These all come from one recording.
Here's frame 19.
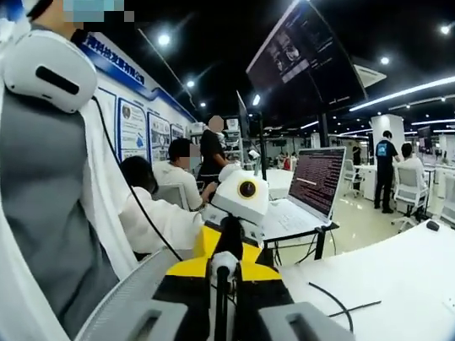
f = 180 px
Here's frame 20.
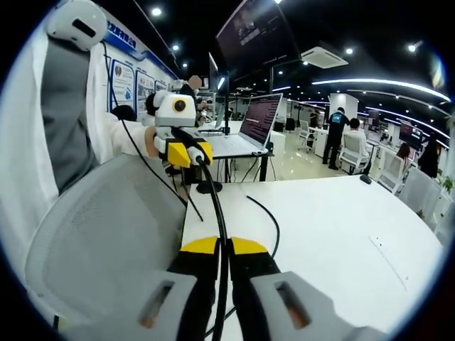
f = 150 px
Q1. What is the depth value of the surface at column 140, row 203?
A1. 29.2 cm

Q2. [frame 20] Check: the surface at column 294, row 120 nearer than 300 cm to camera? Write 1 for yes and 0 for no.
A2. 0

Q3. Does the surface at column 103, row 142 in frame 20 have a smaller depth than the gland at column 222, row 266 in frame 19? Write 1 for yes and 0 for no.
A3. 0

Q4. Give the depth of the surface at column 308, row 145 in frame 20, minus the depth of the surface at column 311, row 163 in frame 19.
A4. 352.4 cm

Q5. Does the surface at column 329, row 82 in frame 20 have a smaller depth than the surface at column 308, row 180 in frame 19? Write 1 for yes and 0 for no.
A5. 0

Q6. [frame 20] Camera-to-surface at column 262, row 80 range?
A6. 428.6 cm

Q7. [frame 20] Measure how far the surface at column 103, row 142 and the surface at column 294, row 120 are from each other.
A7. 601.9 cm

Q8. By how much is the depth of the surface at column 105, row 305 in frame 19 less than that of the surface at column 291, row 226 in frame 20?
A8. 27.5 cm

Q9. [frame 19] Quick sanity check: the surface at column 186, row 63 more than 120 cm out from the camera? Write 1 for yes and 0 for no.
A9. 1

